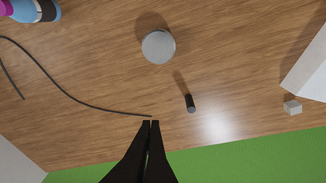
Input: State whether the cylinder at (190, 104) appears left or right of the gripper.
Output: right
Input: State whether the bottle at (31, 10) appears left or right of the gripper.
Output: left
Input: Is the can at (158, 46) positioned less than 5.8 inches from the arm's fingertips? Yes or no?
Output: no
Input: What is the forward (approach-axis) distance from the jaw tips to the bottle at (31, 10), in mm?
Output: 225 millimeters
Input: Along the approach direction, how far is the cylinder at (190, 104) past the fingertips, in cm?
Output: 25.0 centimeters
